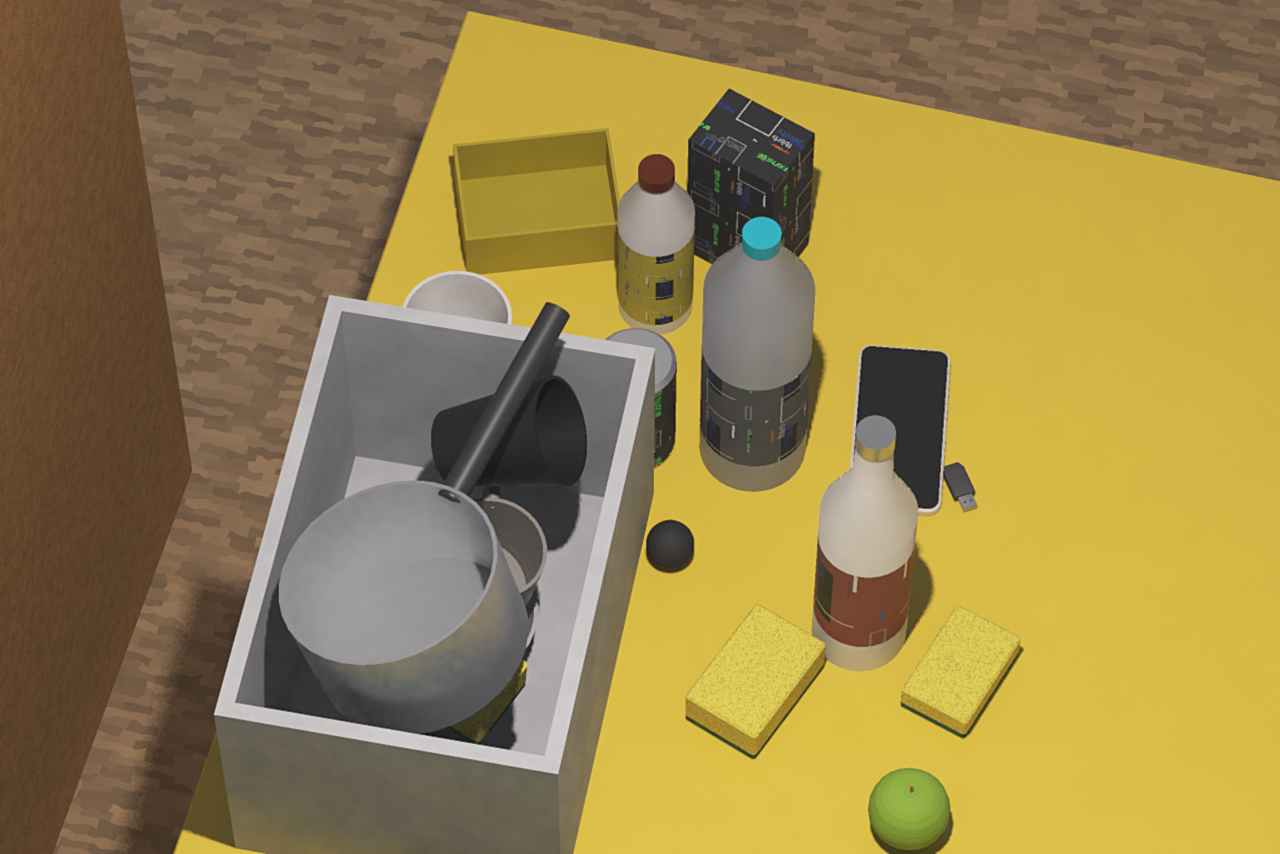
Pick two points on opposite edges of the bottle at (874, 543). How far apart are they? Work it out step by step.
Actual size ≈ 7.4 cm
Endpoints: (818, 539), (914, 547)
Apparent size = √((914 − 818)² + (547 − 539)²) = 96 px
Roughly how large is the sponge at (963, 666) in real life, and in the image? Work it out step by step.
Actual size ≈ 9.6 cm
Endpoints: (929, 720), (991, 622)
Apparent size = √((991 − 929)² + (720 − 622)²) = 116 px
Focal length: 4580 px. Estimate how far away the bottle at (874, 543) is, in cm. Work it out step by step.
Distance from the camera = focal length × actual size / apparent size = 4580 × 7.4 / 96 = 353.0 cm
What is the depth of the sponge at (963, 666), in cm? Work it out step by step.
Distance from the camera = focal length × actual size / apparent size = 4580 × 9.6 / 116 = 379.0 cm
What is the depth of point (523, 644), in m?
3.44
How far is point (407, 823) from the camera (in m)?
3.48
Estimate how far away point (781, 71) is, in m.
5.13
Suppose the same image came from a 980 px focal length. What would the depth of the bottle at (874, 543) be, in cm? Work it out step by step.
Distance from the camera = focal length × actual size / apparent size = 980 × 7.4 / 96 = 75.5 cm
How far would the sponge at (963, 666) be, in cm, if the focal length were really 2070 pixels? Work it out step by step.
Distance from the camera = focal length × actual size / apparent size = 2070 × 9.6 / 116 = 171.3 cm
